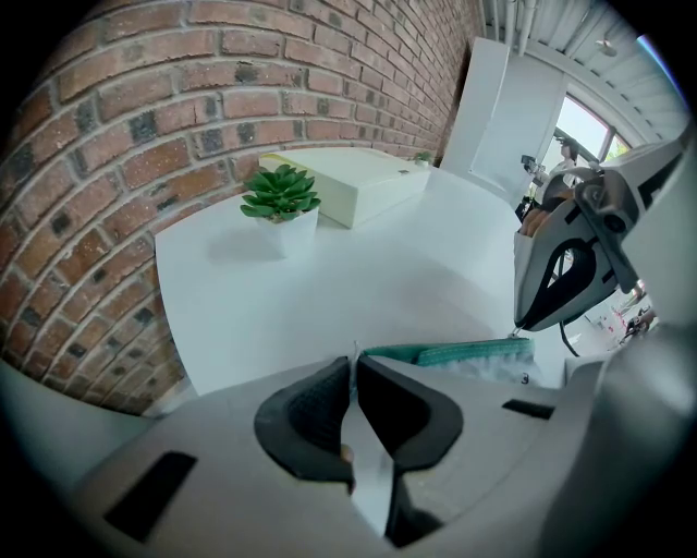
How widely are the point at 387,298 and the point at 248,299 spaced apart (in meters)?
0.126

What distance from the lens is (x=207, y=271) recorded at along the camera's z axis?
145 millimetres

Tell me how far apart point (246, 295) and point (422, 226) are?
0.867 feet

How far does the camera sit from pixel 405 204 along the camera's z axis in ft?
1.005

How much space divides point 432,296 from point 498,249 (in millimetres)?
229

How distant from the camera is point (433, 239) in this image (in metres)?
0.231

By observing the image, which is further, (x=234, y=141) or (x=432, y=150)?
(x=432, y=150)

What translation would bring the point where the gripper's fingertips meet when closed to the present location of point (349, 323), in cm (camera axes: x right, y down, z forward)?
(-0.9, -1.7, 2.1)

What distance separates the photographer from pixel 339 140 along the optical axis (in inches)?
15.35

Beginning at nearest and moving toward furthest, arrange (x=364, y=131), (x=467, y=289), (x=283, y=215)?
(x=283, y=215) < (x=467, y=289) < (x=364, y=131)

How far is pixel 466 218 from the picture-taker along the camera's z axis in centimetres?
31.6

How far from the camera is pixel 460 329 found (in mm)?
135

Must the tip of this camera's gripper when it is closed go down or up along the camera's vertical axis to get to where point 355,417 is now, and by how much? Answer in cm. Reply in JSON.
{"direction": "down", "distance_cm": 4.3}

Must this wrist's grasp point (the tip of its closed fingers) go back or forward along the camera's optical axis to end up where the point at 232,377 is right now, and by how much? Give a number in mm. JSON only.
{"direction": "back", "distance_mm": 20}

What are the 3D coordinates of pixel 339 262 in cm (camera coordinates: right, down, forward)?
(-1.2, -1.7, 17.6)

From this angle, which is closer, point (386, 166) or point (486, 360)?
point (486, 360)

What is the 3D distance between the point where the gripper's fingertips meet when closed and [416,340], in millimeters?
49

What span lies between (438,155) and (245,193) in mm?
1634

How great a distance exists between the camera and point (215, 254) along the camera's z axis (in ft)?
0.535

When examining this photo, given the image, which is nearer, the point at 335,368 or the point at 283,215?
the point at 335,368

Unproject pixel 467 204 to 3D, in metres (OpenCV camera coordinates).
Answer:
(0.340, -0.214, 0.397)

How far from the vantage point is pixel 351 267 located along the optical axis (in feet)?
0.565

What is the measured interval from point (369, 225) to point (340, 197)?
0.193 ft

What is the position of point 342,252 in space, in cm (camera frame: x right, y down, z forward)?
(-0.9, -2.9, 18.7)

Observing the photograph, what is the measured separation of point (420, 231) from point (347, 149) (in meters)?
0.297

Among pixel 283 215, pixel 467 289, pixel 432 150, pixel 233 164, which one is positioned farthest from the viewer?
pixel 432 150

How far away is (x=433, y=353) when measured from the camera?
0.355 feet
